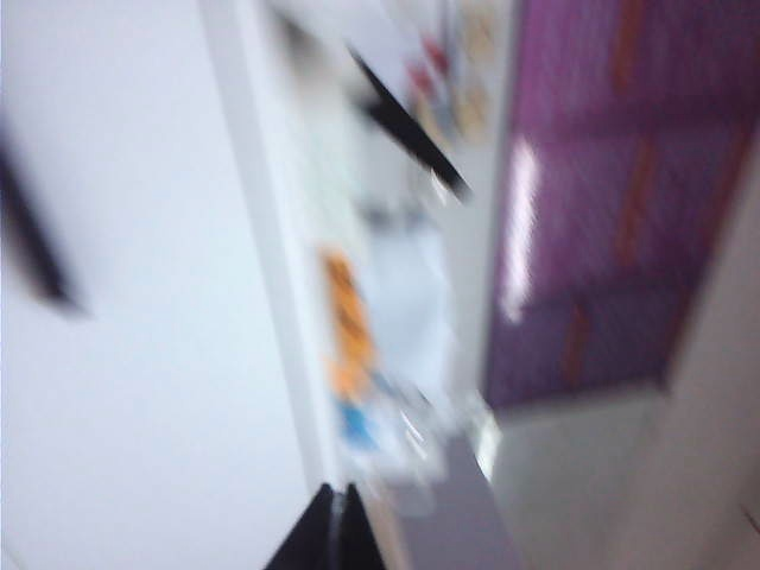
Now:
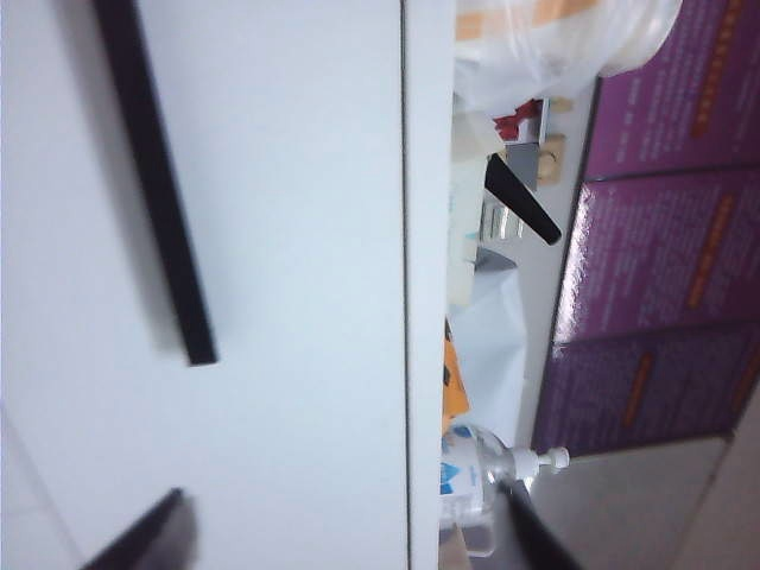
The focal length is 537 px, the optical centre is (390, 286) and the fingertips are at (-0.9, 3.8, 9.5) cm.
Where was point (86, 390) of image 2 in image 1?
out of view
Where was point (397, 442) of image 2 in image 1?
[284, 389]
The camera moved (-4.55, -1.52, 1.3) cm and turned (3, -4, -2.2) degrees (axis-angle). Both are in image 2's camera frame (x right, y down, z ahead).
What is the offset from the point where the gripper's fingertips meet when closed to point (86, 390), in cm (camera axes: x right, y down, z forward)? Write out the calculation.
Same point in image 1: out of view, so can't triangulate
Depth ≈ 25.4 cm
Right of the camera ≈ -14.2 cm
Down from the camera ≈ 4.9 cm
From the fingertips = (right, down, depth) − fingertips = (-14.2, 4.9, 25.4) − (-0.9, 3.8, 9.5) = (-13.3, 1.1, 15.9) cm
Would the fingertips close on that exact spot? no
